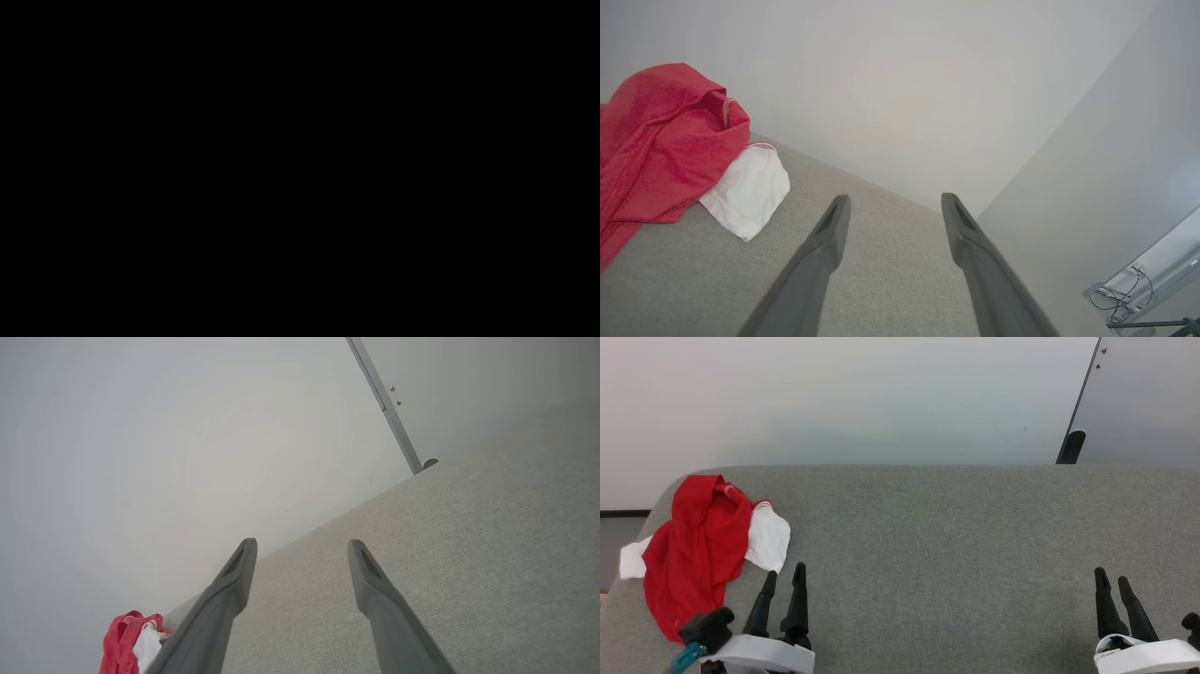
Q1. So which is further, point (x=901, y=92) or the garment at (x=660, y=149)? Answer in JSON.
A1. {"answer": "point (x=901, y=92)"}

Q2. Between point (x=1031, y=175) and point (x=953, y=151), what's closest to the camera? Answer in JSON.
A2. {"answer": "point (x=953, y=151)"}

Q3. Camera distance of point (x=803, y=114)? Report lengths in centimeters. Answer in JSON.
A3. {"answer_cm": 60.3}

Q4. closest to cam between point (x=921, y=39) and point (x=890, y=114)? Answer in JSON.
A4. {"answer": "point (x=921, y=39)"}

